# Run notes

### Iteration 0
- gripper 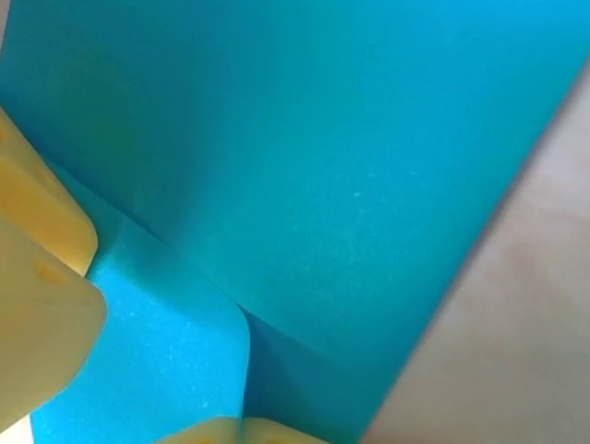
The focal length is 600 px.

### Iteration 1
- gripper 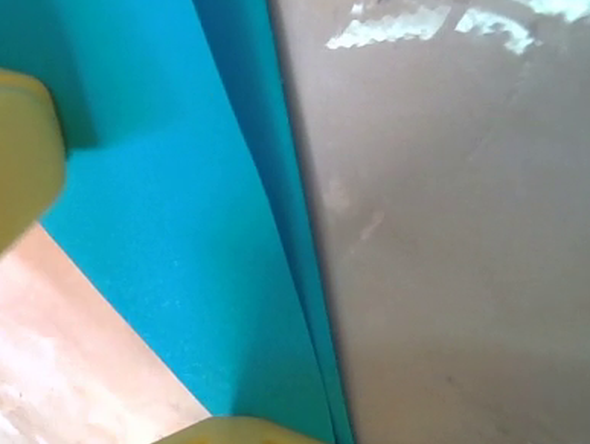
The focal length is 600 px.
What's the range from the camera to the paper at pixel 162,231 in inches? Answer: 3.4 in
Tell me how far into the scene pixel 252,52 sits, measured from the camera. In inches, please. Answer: 2.7 in
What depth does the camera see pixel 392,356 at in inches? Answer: 2.9 in
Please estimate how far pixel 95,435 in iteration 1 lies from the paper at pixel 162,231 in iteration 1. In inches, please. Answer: 2.3 in
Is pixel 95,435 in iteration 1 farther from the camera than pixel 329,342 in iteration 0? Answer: yes
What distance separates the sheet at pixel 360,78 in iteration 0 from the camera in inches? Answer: 3.3 in
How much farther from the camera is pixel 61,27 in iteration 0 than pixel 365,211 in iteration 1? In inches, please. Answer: 1.5 in
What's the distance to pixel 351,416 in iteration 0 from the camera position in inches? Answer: 3.4 in
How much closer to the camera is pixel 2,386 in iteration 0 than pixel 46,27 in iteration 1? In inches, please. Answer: 0.8 in
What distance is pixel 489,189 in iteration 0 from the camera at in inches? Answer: 3.1 in
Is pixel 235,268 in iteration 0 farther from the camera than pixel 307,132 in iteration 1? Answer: yes
